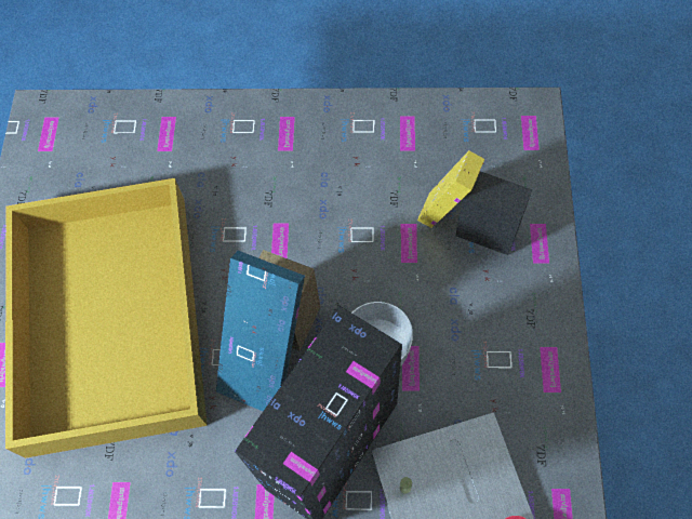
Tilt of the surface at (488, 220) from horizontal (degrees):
90
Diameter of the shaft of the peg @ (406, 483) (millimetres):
13
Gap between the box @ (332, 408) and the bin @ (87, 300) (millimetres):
100
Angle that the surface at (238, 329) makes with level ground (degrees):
59
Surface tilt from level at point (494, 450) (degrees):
0
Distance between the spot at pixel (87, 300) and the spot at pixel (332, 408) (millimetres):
433
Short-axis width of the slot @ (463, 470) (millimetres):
12
